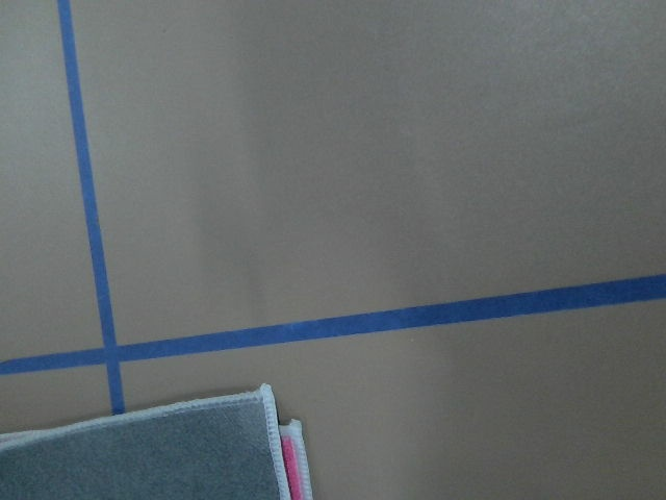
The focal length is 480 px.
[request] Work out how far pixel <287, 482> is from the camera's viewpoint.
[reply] 25.3 centimetres
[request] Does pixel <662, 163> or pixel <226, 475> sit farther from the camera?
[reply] pixel <226, 475>
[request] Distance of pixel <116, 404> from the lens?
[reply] 29.6 centimetres
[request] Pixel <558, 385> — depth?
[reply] 21.2 centimetres
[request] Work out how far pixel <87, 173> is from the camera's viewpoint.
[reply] 30.6 centimetres
